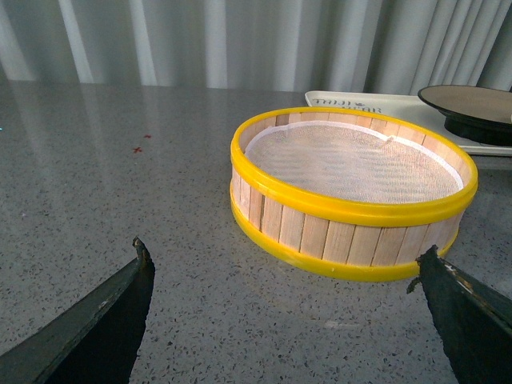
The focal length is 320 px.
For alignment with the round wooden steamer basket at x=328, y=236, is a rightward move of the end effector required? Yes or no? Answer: Yes
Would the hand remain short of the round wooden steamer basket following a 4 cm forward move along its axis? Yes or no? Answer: Yes
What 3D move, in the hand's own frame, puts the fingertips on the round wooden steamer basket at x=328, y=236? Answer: 4.2 cm right / 6.6 cm down / 10.2 cm forward
